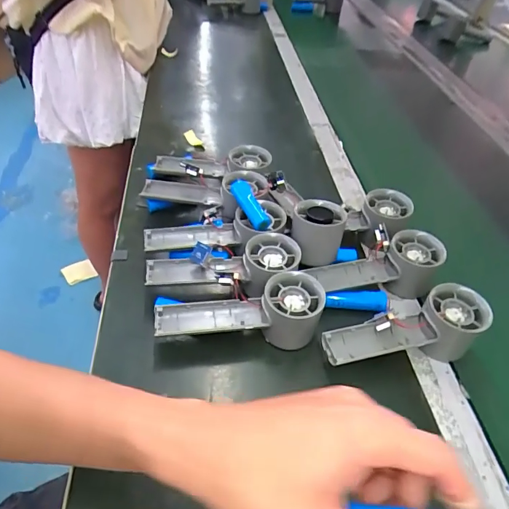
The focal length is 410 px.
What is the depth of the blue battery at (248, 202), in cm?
45.4
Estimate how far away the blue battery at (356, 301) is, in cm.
43.4
